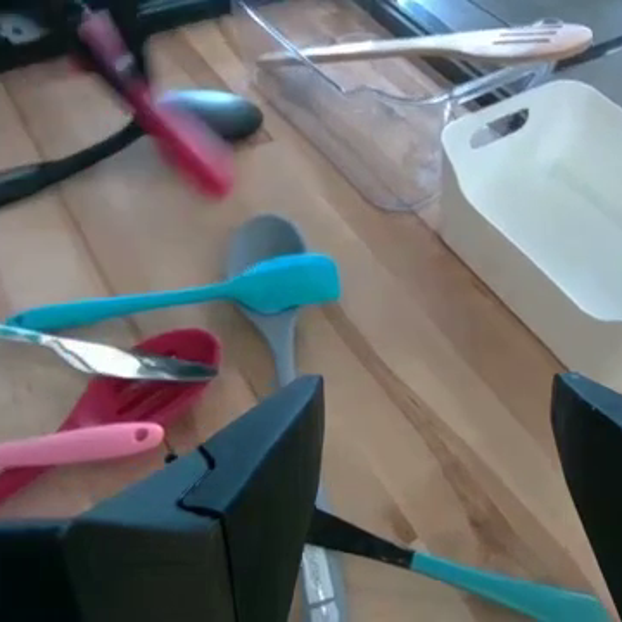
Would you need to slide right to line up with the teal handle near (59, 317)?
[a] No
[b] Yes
a
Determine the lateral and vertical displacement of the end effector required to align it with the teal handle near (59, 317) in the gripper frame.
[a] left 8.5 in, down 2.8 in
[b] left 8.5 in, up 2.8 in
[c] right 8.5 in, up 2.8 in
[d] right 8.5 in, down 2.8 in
a
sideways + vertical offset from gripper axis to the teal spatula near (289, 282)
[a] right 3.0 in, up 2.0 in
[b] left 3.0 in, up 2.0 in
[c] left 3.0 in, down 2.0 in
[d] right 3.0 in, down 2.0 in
c
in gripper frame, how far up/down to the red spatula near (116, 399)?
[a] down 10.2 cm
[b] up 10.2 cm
a
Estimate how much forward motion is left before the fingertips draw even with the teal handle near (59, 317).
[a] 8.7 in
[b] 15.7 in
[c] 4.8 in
a
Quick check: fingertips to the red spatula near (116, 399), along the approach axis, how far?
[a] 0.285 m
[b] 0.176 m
b
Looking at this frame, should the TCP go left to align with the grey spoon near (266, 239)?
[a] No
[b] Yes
b
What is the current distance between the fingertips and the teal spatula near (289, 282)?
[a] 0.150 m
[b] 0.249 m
b
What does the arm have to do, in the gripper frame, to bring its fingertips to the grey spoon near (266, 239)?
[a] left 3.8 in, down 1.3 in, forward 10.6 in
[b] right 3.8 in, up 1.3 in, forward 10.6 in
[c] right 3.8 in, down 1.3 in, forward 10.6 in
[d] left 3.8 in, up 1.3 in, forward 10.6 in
a
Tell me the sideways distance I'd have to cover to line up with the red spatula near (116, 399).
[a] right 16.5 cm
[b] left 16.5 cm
b
